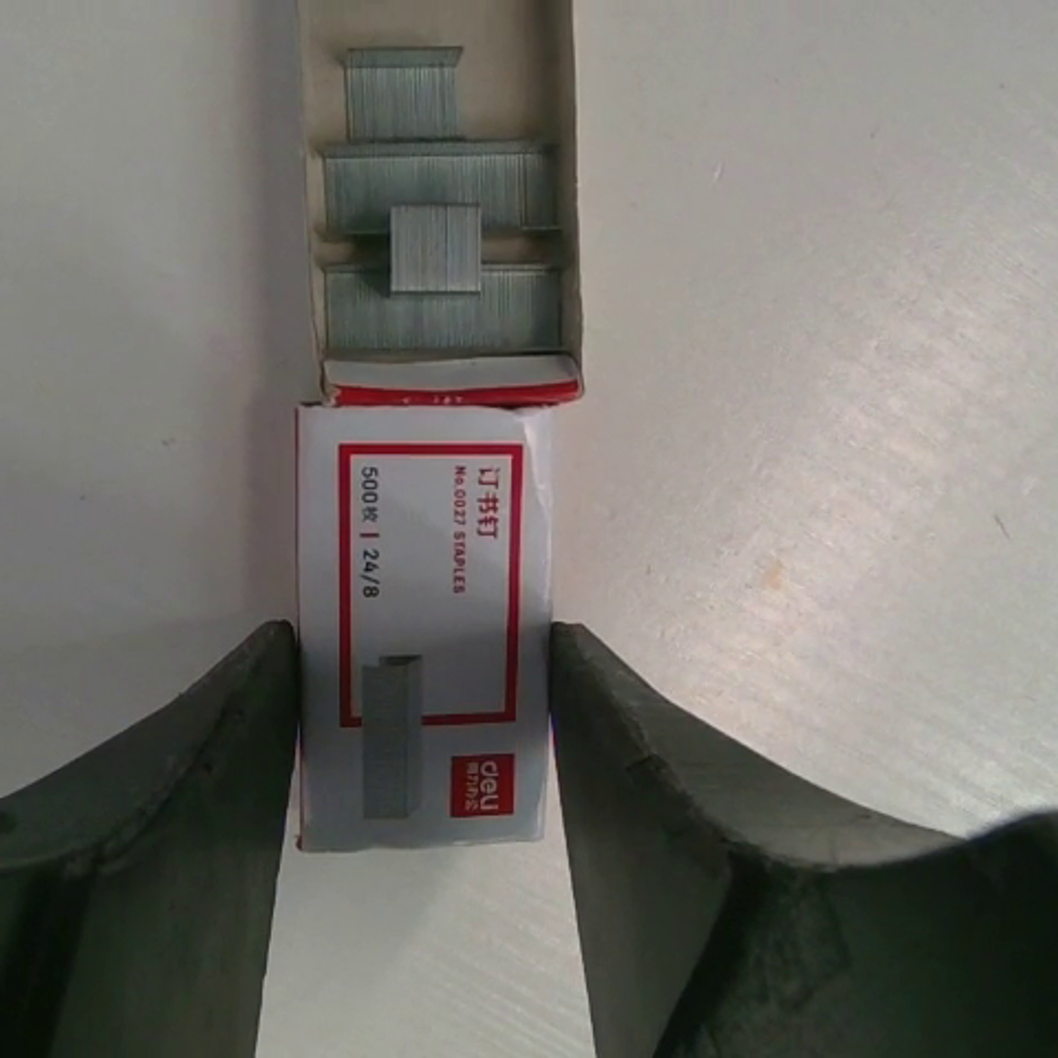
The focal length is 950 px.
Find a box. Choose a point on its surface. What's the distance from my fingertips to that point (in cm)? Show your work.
Where the fingertips would meet: at (421, 648), depth ≈ 14.9 cm
Box: at (424, 479), depth ≈ 13.6 cm
Forward = object depth - fingertip depth = 13.6 - 14.9 = -1.3 cm
Right of the fingertips ≈ 0.1 cm
Down from the fingertips ≈ -2.6 cm
Distance = √(forward² + right² + down²) = √((-1.3)² + 0.1² + (-2.6)²) = 2.9 cm
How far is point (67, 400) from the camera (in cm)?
14.4
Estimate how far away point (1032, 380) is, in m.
0.156
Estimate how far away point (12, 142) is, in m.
0.138
